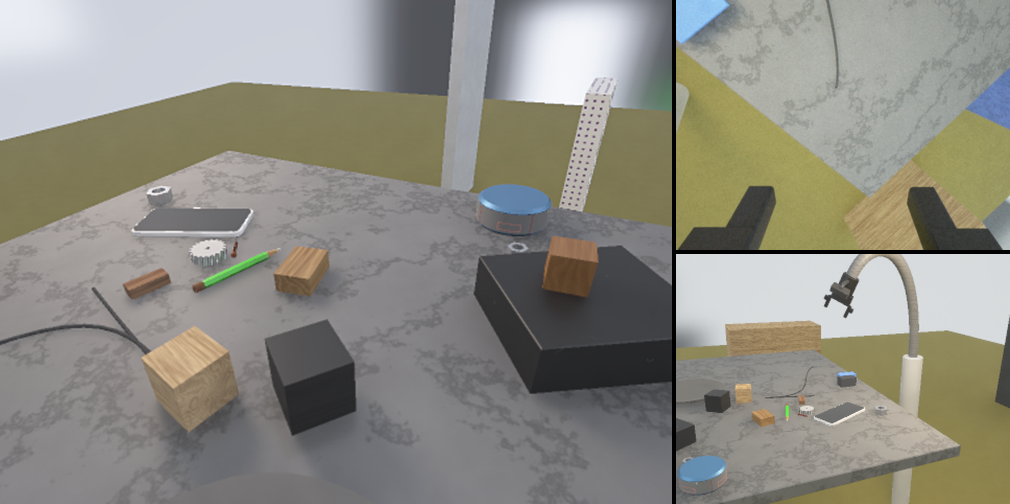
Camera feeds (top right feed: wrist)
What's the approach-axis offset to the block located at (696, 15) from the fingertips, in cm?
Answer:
15.7 centimeters.
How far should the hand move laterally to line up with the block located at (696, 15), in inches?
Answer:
5.8 inches to the left.
